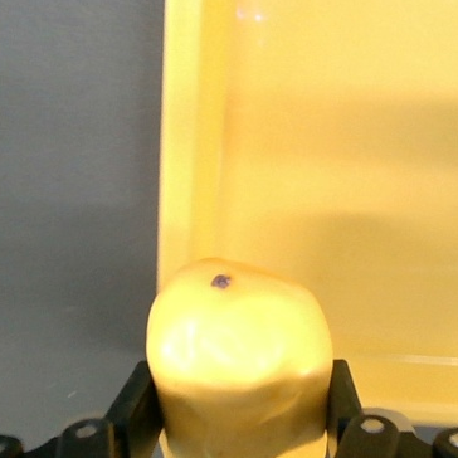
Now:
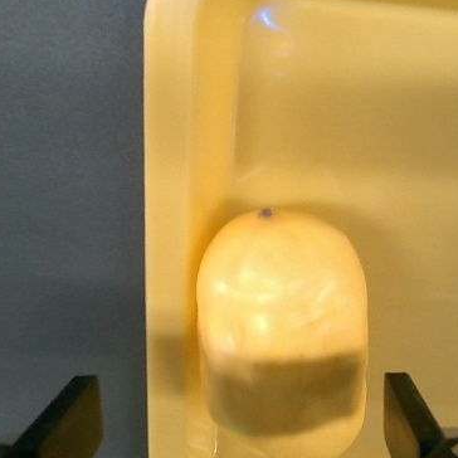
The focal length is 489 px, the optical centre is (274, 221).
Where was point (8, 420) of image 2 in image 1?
[40, 300]
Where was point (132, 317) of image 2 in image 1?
[147, 204]
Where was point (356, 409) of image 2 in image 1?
moved
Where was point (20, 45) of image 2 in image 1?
out of view
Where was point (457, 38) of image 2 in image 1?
out of view
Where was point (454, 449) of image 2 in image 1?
on the gripper
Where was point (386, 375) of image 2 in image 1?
on the gripper
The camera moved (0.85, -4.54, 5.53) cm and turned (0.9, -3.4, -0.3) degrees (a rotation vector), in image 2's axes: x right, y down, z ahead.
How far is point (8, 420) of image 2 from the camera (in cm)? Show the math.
In image 1: (40, 300)
Lens distortion: small
Without the rotation = (40, 300) rotated by (-0.9, 3.4, 0.3) degrees = (74, 305)
Parallax in y = 305 − 420 = -115 px
Pixels from centre = 305 − 221 = 84 px
Depth = (focal length × move down − pixels from centre × move ahead) ÷ parallax = (489 × (-4.54) − 84 × 5.53) ÷ (-115) = (-2220.06 − 464.52) ÷ (-115) = -2684.58 ÷ (-115) = 23.3 cm
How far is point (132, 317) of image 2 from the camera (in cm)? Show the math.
In image 1: (147, 204)
Lens distortion: small
Without the rotation = (147, 204) rotated by (-0.9, 3.4, 0.3) degrees = (178, 211)
Parallax in y = 211 − 317 = -106 px
Pixels from centre = 211 − 221 = -10 px
Depth = (focal length × move down − pixels from centre × move ahead) ÷ parallax = (489 × (-4.54) − (-10) × 5.53) ÷ (-106) = (-2220.06 − (-55.3)) ÷ (-106) = -2164.76 ÷ (-106) = 20.4 cm
